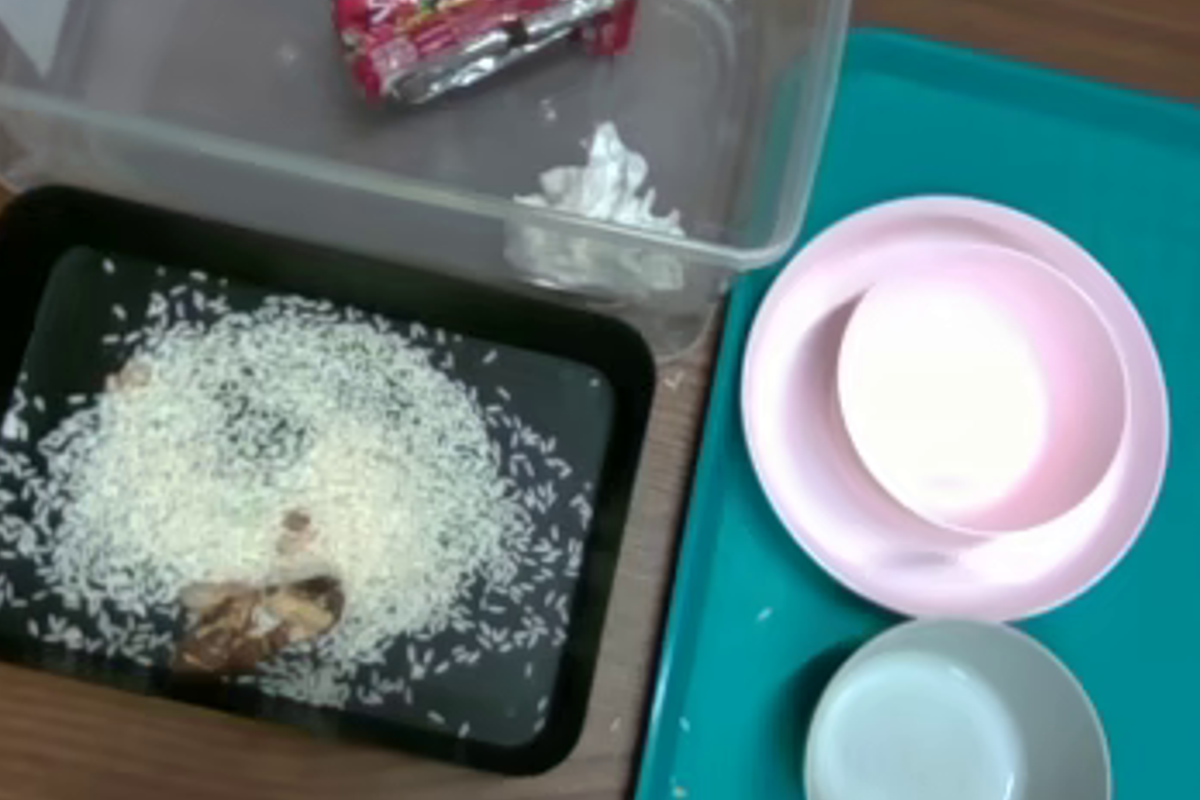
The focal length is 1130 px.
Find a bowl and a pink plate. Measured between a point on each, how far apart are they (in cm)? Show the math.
Bowl: pixel (956, 739), depth: about 46.7 cm
Pink plate: pixel (932, 574), depth: about 47.2 cm
Offset in the image plane: about 7.0 cm
Depth offset = 47.2 - 46.7 = 0.5 cm
Straight-line distance = sqrt(offset in the image plane^2 + depth offset^2) = sqrt(7.0^2 + 0.5^2) = 7.0 cm
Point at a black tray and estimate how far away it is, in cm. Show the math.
Location: (550, 356)
Opposite edges: (218, 710), (321, 249)
Span in pixels = sqrt((321 - 218)^2 + (710 - 249)^2) = 472 px
Actual span: about 19.1 cm
Depth = focal length * actual span / span in pixels = 1130 * 19.1 / 472 = 45.7 cm
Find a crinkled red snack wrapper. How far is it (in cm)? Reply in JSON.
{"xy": [443, 50], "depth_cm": 45.4}
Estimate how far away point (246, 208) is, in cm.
43.2
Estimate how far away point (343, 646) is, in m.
0.459
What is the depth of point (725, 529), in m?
0.479
